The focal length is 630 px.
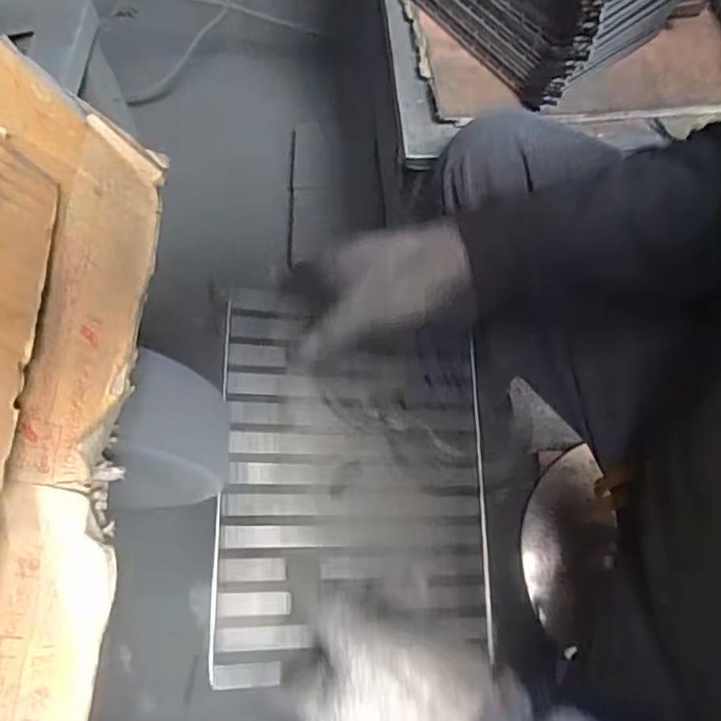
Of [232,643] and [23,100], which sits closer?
[23,100]

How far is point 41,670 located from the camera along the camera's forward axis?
0.23 metres

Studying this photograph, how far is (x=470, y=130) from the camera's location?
0.56m

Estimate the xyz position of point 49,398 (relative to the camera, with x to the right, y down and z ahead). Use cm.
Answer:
(-12.3, 1.5, 25.1)

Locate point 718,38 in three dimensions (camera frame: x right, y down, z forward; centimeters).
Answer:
(39.2, -35.3, 69.5)

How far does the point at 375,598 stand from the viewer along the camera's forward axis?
0.41 meters

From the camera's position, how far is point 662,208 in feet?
1.32

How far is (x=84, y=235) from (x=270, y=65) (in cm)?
114.9

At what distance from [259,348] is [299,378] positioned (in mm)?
34

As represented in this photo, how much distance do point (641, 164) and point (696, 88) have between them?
1.099 ft

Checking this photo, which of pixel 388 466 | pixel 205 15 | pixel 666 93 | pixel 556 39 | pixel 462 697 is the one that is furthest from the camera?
pixel 205 15

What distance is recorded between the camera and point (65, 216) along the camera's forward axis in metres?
0.27

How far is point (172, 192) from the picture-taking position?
1198mm

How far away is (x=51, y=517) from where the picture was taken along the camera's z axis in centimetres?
24.1

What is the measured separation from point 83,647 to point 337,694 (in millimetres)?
166

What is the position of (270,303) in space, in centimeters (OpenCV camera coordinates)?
(-6.4, -4.1, 45.0)

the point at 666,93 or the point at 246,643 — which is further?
the point at 666,93

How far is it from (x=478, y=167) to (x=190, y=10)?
909 mm

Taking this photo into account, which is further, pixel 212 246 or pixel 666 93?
pixel 212 246

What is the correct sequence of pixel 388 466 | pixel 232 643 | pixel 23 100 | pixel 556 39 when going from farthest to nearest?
pixel 556 39, pixel 388 466, pixel 232 643, pixel 23 100

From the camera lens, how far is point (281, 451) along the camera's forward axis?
0.43m

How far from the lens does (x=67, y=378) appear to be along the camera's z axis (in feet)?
0.85

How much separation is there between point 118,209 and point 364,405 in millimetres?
214
